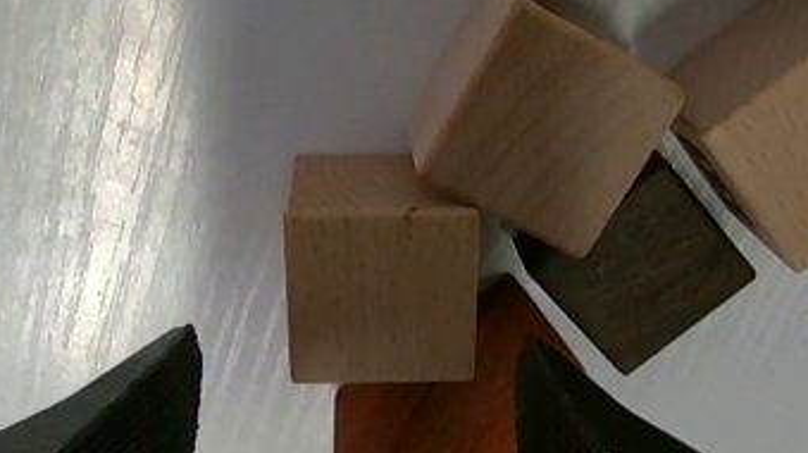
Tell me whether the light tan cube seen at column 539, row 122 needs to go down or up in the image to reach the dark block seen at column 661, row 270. Down.
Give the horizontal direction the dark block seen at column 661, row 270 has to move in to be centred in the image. Left.
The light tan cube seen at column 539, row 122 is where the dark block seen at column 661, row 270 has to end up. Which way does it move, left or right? Left.
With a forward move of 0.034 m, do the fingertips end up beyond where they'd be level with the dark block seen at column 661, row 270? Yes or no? Yes.
